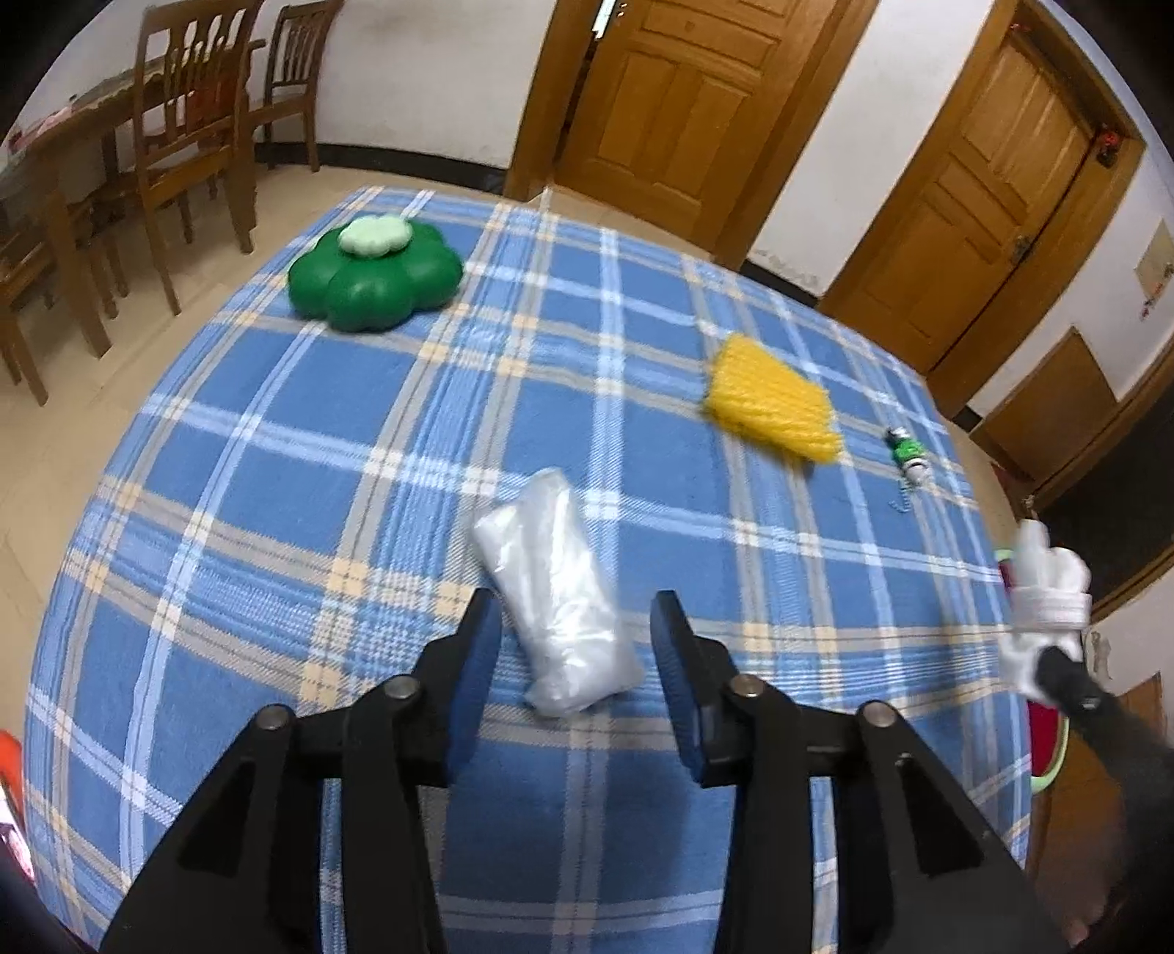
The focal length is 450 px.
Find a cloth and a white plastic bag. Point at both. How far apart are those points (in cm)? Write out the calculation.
Cloth: pixel (271, 541), depth ≈ 13.1 cm
White plastic bag: pixel (532, 541), depth ≈ 13.3 cm
Gap across the image ≈ 9.5 cm
Depth gap = 13.3 − 13.1 = 0.2 cm
Distance = √(gap across the image² + depth gap²) = √(9.5² + 0.2²) = 9.5 cm
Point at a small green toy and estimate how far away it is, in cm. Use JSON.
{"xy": [401, 269], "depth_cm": 19.2}
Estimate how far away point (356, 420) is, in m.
0.17
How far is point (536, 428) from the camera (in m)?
0.19
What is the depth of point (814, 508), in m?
0.21
